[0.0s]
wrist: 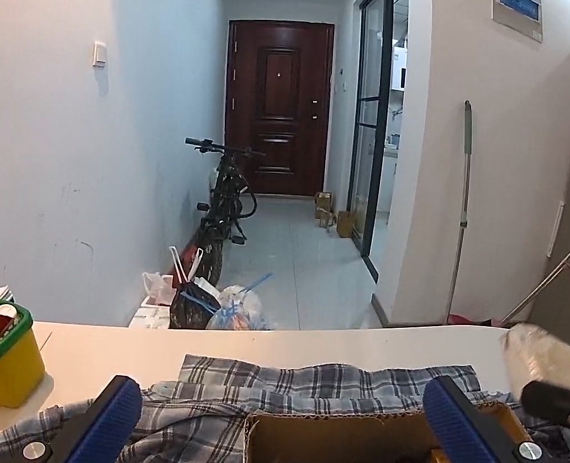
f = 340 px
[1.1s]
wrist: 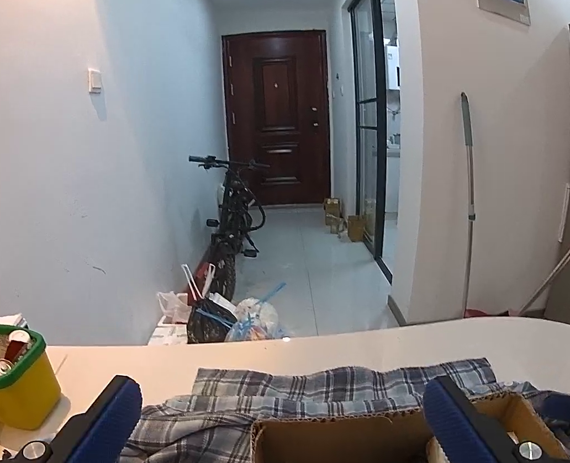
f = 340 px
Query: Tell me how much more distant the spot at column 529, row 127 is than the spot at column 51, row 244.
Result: about 48 centimeters
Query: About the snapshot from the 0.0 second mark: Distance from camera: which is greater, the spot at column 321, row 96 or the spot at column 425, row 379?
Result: the spot at column 321, row 96
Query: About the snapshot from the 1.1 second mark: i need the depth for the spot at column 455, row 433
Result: about 8 centimeters
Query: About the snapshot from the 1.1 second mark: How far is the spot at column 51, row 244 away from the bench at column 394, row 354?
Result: about 91 centimeters
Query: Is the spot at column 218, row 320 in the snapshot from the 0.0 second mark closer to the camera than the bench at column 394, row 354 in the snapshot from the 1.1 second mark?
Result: no
